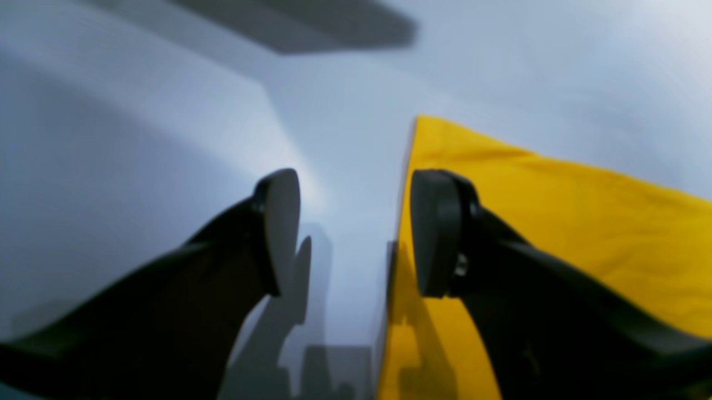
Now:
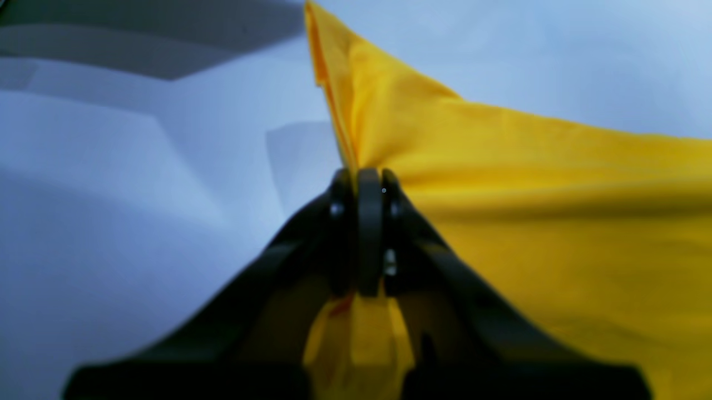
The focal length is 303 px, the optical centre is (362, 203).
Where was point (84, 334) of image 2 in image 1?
hidden
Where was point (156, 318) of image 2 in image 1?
hidden
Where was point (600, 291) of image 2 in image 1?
hidden
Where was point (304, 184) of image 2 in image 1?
[392, 183]
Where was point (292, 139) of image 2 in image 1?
[386, 140]
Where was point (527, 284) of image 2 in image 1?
hidden
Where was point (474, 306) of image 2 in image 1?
on the gripper
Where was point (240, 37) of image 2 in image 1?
[348, 31]
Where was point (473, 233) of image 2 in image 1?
hidden
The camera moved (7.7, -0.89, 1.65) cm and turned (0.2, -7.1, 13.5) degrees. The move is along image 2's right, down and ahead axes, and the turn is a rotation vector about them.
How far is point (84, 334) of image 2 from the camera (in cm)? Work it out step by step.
Match in image 1: hidden, so can't triangulate
Estimated depth ≈ 16.8 cm
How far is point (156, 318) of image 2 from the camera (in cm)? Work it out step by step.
Match in image 1: hidden, so can't triangulate
Estimated depth ≈ 16.8 cm
